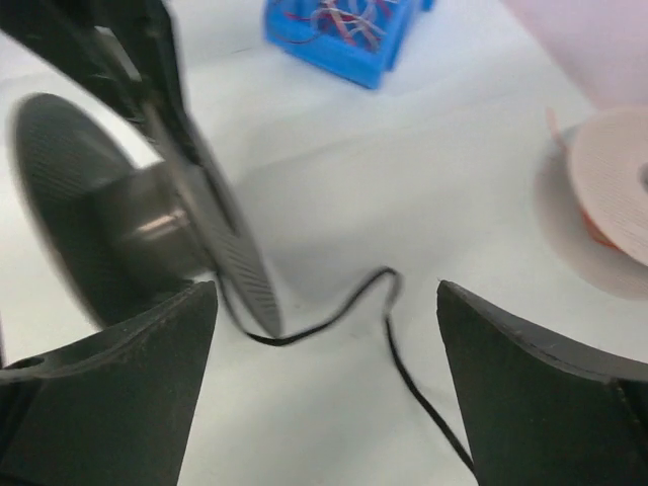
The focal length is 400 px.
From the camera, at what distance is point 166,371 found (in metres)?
0.10

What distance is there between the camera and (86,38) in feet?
0.50

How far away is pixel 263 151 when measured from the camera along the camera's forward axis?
43.8 centimetres

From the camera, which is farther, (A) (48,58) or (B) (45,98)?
(B) (45,98)

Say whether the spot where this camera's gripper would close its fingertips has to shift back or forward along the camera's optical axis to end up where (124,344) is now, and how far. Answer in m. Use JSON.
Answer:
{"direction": "back", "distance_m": 0.062}

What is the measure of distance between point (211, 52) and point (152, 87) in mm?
365

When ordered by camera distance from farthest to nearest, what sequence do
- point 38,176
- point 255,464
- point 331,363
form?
point 331,363 → point 255,464 → point 38,176

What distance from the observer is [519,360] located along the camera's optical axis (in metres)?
0.09

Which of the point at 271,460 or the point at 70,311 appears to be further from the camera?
the point at 70,311

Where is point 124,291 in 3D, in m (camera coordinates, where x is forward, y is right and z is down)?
(0.223, -0.116, 0.026)

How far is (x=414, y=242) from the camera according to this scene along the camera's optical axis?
16.04 inches

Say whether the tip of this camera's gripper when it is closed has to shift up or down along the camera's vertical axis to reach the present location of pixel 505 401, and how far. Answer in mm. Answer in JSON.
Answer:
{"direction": "down", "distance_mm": 20}

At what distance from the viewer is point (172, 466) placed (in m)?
0.11

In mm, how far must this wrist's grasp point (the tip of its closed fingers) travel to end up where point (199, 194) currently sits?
89

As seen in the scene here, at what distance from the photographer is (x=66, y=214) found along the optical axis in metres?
0.20

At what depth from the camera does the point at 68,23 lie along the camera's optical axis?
0.473 feet

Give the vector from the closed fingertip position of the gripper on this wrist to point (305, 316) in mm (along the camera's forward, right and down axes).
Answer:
(218, -20, 48)

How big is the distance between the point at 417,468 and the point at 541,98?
461 millimetres

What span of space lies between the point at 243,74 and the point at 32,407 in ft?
1.60

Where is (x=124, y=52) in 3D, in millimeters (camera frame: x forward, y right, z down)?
(162, -84, -80)

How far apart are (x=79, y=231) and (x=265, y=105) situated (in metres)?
0.31

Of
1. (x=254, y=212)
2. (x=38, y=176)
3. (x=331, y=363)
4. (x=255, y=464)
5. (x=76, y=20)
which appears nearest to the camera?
(x=76, y=20)

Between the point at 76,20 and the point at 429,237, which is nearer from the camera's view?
the point at 76,20

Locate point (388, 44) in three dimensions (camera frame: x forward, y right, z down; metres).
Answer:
(0.417, 0.063, -0.214)

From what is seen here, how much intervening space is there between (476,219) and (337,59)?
237 mm

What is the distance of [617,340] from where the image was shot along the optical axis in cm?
38.2

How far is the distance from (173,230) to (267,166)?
206 mm
